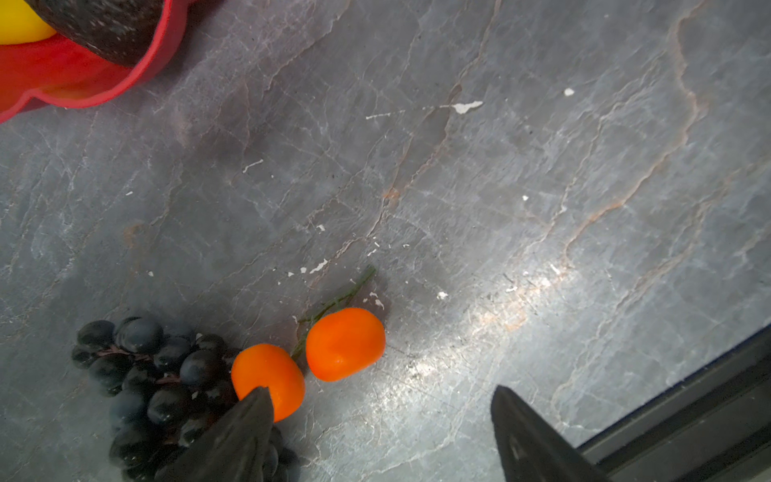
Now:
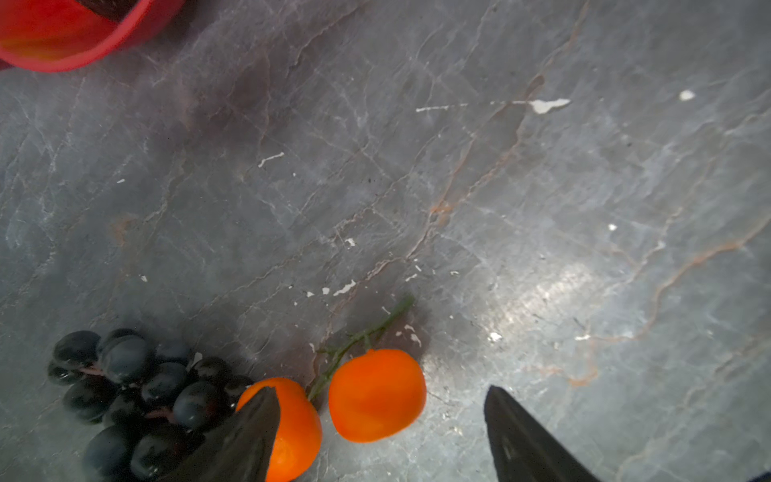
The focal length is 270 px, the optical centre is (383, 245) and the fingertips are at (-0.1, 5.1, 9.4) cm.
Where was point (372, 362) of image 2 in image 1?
[339, 315]
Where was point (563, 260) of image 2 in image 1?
[490, 227]
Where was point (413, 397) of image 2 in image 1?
[373, 340]
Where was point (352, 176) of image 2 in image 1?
[319, 174]
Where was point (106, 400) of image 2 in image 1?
[124, 370]
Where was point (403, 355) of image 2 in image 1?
[366, 311]
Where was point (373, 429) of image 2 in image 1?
[341, 367]
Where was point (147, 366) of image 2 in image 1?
[157, 341]
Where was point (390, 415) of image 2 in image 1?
[354, 354]
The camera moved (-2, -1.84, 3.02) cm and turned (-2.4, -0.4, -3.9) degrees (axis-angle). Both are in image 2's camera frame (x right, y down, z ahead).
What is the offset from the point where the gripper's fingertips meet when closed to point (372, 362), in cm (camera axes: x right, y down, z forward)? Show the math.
Same point in image 1: (339, 315)
Lens distortion: small
Corrected for the turn = (339, 315) rotated by (2.4, 0.4, 3.9) degrees = (337, 300)
Disparity in y = 300 - 362 = -62 px
Pixels from centre = 300 - 245 = 55 px
Depth = (focal length · move down - pixels from centre · move ahead) / disparity = (270 · (-1.84) - 55 · 3.02) / (-62) = (-496.8 - 166.1) / (-62) = -662.9 / (-62) = 10.7 cm
Right of the camera ≈ -0.4 cm
Down from the camera ≈ 4.3 cm
From the fingertips = (right, down, depth) - fingertips = (-0.4, 4.3, 10.7) - (-0.1, 5.1, 9.4) = (-0.3, -0.8, 1.3) cm
Would the fingertips close on that exact spot? maybe
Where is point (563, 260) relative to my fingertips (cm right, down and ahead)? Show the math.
Same point in image 1: (490, 227)
Lens distortion: small
Corrected for the turn = (490, 227) rotated by (2.4, 0.4, 3.9) degrees = (494, 223)
Disparity in x = 494 - 563 = -69 px
Pixels from centre = 494 - 383 = 111 px
Depth = (focal length · move right - pixels from centre · move ahead) / disparity = (270 · (-2) - 111 · 3.02) / (-69) = (-540 - 335.22) / (-69) = -875.22 / (-69) = 12.7 cm
Right of the camera = (x - centre x) · depth / focal length = (563 - 383) · 12.7 / 270 = 8.5 cm
Down from the camera = (y - centre y) · depth / focal length = (260 - 245) · 12.7 / 270 = 0.7 cm
From the fingertips = (right, down, depth) - fingertips = (8.5, 0.7, 12.7) - (-0.1, 5.1, 9.4) = (8.6, -4.4, 3.3) cm
Would the fingertips close on that exact spot? no
